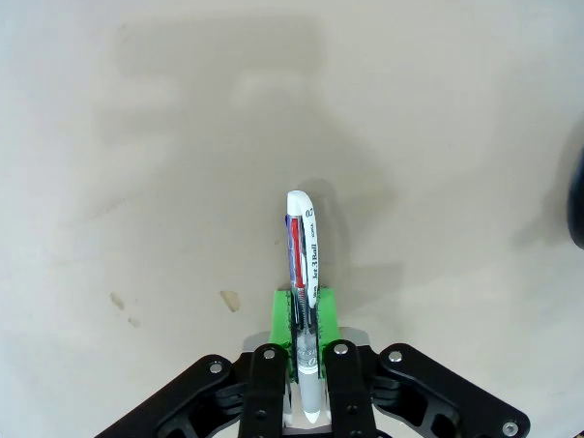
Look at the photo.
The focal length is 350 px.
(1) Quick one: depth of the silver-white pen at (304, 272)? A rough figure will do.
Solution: 14 cm
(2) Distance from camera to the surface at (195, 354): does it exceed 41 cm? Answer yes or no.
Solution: no
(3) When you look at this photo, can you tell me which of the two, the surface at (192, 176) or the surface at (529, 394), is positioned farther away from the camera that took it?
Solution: the surface at (529, 394)
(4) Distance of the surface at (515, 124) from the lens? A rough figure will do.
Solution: 13 cm
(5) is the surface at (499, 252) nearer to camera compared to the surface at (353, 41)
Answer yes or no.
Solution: no
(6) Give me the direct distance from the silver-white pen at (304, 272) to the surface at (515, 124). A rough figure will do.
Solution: 11 cm
